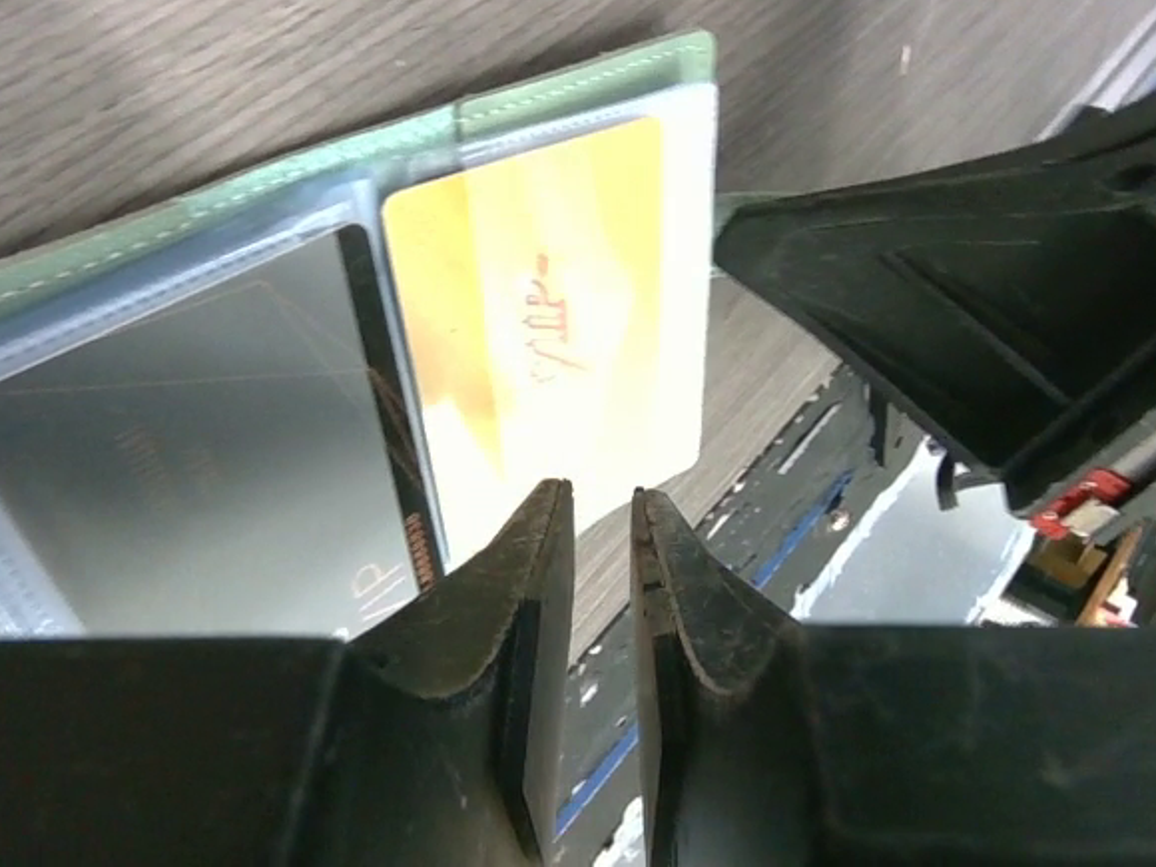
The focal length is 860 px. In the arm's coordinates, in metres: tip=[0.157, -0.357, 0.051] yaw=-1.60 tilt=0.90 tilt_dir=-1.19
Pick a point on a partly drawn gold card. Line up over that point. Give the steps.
Partly drawn gold card: at (539, 280)
Spot straight below the gripper: (501, 444)
Gap right in the image ≈ 0.010 m
Gap up in the image ≈ 0.030 m
Image right, in the arm's axes = (cos(yaw), sin(yaw)) = (cos(-1.60), sin(-1.60)) = (-0.029, -1.000)
Image up, in the arm's axes = (-sin(yaw), cos(yaw)) = (1.000, -0.029)
Move = gap right · image right + gap up · image up = 0.010 · (-0.029, -1.000) + 0.030 · (1.000, -0.029) = (0.030, -0.011) m
New position = tip + move = (0.157, -0.357) + (0.030, -0.011) = (0.187, -0.368) m
Length of the move = √(0.030² + (-0.011)²) = 0.032 m
Already lined up (within 0.02 m)? 0.032 ≥ 0.02, so no
